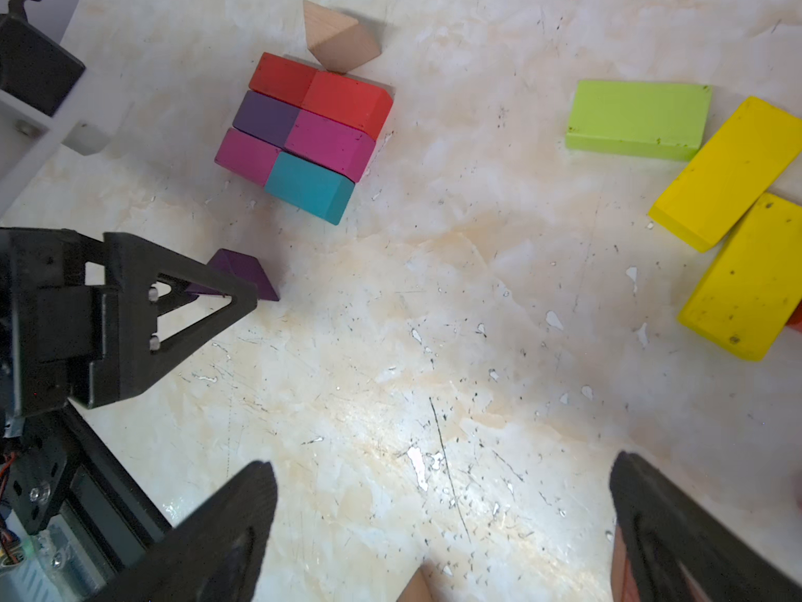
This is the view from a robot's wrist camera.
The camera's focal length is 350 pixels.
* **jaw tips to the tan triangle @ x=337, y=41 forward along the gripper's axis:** 8 in
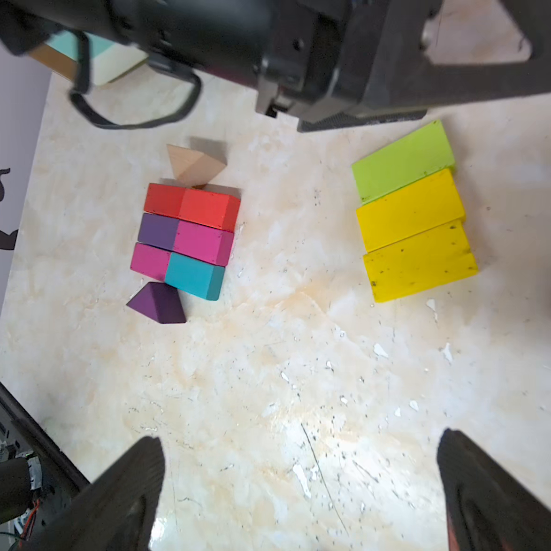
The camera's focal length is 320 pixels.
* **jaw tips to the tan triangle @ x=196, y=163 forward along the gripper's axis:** 9 in
